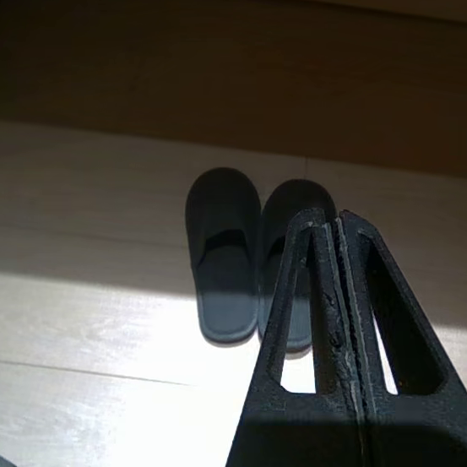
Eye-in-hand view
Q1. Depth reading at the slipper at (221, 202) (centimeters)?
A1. 77.1 centimetres

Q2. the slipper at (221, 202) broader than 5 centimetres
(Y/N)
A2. Y

